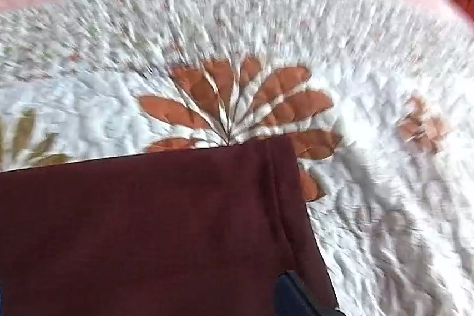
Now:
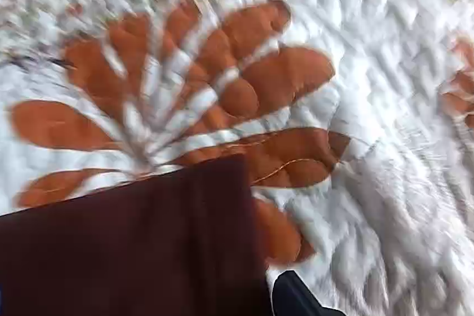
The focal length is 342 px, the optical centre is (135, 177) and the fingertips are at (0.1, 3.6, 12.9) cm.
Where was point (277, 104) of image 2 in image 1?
[304, 116]
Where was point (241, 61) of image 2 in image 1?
[285, 93]
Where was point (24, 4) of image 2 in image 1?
[133, 35]
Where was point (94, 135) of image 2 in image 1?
[197, 120]
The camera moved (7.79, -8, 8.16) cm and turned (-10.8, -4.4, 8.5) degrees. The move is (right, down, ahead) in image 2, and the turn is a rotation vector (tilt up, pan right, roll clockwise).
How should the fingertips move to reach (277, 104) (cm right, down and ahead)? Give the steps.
In image 1: (304, 116)
Lens distortion: too large to triangulate
Depth by eye ≈ 13.7 cm
Right of the camera ≈ 6.2 cm
Down from the camera ≈ -3.2 cm
Offset = (right, down, depth) − fingertips = (6.2, -3.2, 13.7) − (0.1, 3.6, 12.9) = (6.1, -6.8, 0.8) cm
Between the fingers? no
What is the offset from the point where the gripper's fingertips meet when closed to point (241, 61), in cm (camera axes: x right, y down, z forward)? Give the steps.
In image 1: (285, 93)
Lens distortion: too large to triangulate
Depth by eye ≈ 14.7 cm
Right of the camera ≈ 4.9 cm
Down from the camera ≈ -5.4 cm
Offset = (right, down, depth) − fingertips = (4.9, -5.4, 14.7) − (0.1, 3.6, 12.9) = (4.8, -9.0, 1.8) cm
Between the fingers? no
